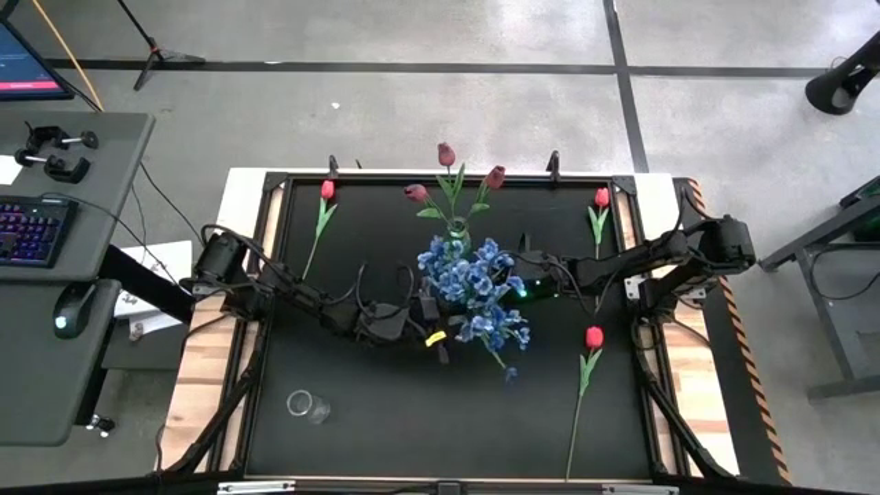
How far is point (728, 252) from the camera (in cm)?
67.3
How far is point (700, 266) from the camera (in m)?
0.692
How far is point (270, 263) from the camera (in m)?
0.699
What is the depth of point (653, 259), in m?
0.719
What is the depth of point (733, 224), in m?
0.683
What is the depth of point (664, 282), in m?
0.866
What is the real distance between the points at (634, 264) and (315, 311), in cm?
55.3
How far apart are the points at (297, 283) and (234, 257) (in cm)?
10.5
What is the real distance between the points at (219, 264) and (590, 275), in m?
0.633
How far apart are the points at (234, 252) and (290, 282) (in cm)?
9.8
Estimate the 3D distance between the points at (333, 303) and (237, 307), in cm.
24.8
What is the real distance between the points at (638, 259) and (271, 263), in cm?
60.7
